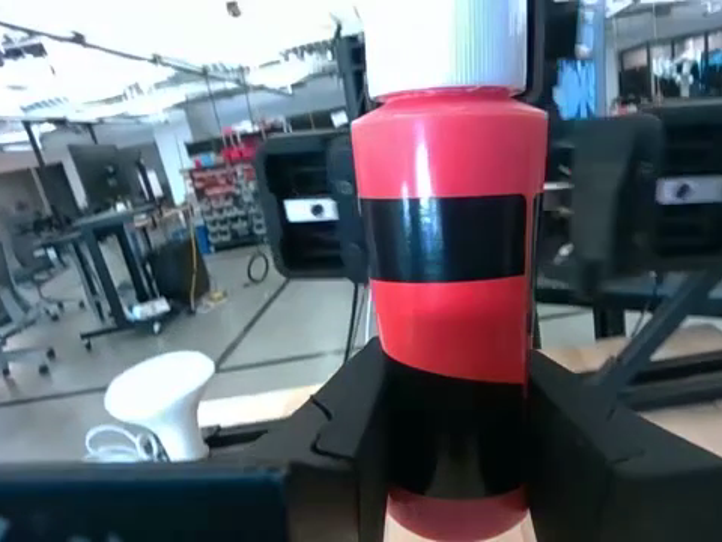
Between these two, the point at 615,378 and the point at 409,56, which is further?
the point at 615,378

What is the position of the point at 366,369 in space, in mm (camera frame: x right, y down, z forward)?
(1, 18, 89)

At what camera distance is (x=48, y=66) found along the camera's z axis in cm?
443.3

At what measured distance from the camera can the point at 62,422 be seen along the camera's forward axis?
2.777m

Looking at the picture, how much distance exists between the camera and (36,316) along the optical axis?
3834mm

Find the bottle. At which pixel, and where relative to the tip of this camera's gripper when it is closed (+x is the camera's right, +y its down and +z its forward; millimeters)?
(448, 226), offset (-6, -27, -32)

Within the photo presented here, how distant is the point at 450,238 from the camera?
2.98 inches

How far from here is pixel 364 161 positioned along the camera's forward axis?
0.270 feet

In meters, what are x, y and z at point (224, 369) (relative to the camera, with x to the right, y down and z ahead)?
(-0.810, 0.592, 2.999)

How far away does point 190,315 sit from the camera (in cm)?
417.1

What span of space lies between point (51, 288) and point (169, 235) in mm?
1142

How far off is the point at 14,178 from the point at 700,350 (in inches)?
193.64

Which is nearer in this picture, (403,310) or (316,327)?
(403,310)

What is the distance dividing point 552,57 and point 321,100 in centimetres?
504.0

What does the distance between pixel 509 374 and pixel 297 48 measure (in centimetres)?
506.8

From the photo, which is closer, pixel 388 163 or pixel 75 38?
pixel 388 163

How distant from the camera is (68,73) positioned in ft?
14.672

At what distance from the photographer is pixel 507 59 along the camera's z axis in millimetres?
74
